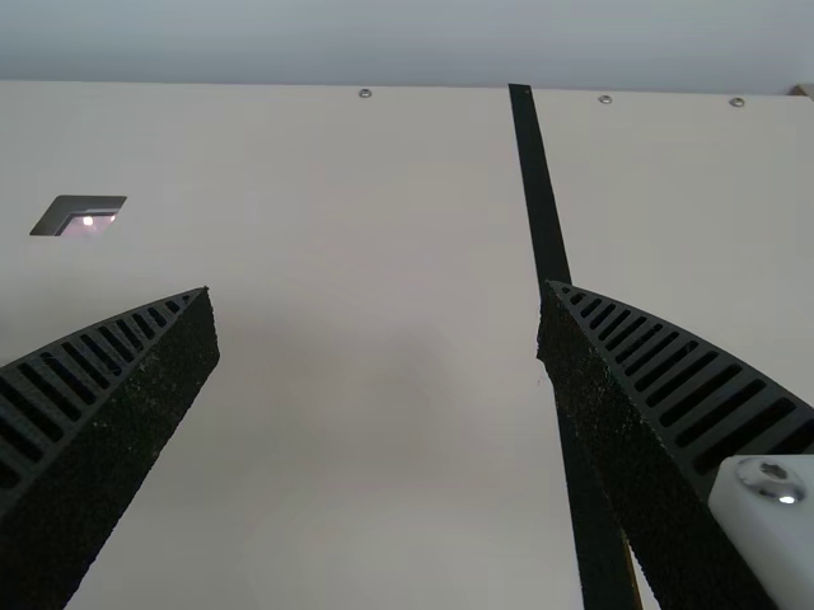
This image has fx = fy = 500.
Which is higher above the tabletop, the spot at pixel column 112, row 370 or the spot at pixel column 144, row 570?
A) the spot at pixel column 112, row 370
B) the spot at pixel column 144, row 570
A
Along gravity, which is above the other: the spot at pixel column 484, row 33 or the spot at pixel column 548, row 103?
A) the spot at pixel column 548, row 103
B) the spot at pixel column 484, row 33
B
